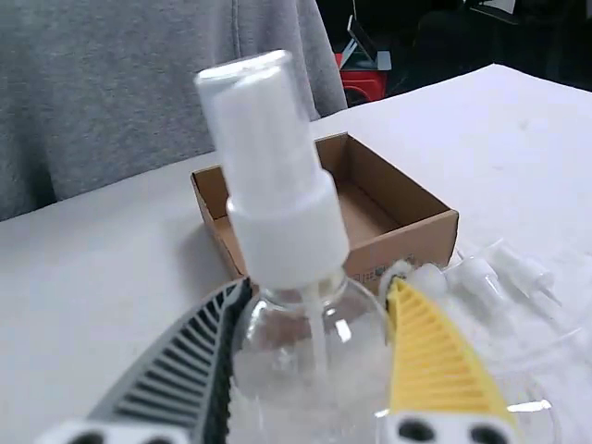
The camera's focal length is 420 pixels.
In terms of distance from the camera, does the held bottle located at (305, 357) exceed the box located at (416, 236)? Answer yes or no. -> no
